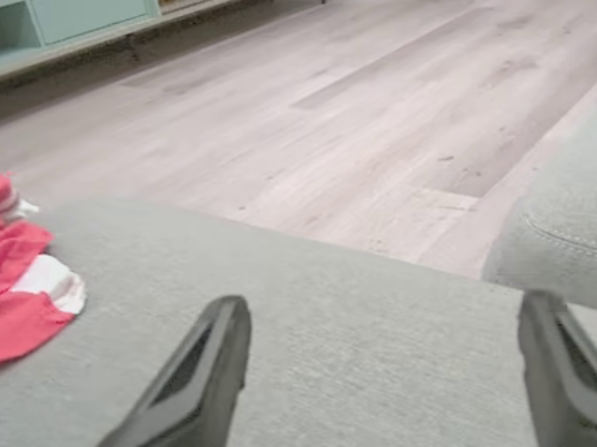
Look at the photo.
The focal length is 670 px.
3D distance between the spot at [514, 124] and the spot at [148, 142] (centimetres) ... 93
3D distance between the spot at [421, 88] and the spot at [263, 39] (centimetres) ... 99
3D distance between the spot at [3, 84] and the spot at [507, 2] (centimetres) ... 195
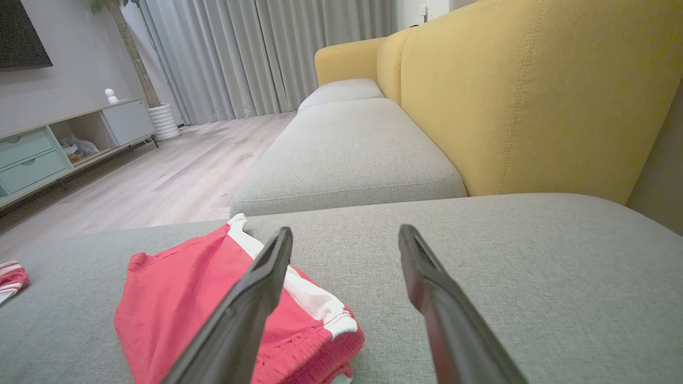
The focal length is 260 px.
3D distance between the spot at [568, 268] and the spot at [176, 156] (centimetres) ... 279
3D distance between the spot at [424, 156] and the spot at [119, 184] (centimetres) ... 221
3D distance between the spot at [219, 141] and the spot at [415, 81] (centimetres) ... 218
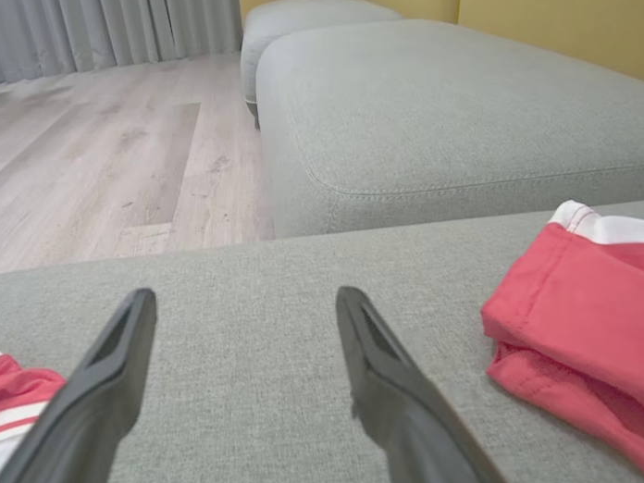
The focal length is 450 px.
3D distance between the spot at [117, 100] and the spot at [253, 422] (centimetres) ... 255
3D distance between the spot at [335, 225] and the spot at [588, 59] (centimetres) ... 72
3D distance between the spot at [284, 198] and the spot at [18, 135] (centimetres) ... 192
